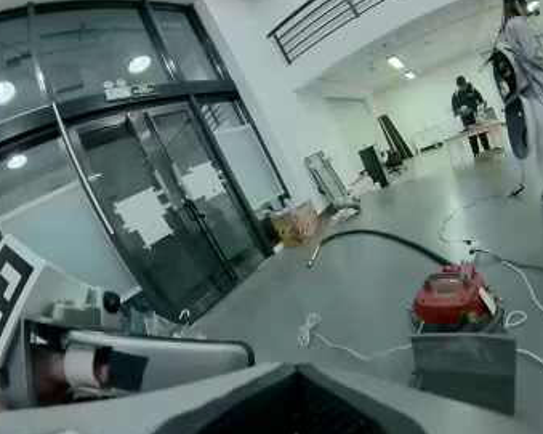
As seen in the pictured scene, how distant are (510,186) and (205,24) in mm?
4946

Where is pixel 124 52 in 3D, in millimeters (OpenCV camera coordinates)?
(-1945, -2175, 2674)

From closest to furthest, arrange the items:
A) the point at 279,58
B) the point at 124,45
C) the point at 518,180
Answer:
the point at 518,180 → the point at 124,45 → the point at 279,58

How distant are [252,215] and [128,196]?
1.586 m

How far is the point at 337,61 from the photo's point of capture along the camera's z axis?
12.460ft

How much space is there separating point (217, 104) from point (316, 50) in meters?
2.083

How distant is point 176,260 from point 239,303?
848 millimetres

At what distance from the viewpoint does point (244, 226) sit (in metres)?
3.306

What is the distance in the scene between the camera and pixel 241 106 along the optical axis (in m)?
3.886

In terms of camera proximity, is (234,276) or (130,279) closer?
(130,279)

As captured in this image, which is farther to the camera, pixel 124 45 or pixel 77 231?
pixel 124 45

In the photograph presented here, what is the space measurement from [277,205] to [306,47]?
3.000 meters

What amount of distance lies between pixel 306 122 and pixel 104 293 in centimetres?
460.7

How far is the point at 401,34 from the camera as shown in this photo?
3373 millimetres

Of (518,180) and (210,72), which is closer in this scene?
(518,180)

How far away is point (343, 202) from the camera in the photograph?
385.8cm

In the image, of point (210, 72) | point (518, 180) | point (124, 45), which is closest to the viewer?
point (518, 180)

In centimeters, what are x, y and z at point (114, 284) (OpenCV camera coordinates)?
(-155.0, 62.1, 212.7)

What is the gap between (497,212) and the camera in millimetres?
1520

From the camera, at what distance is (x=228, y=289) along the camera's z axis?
2901mm

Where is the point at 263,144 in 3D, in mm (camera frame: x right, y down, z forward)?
(-140, -1182, 3939)

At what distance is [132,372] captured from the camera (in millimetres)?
100

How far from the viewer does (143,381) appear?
99 millimetres
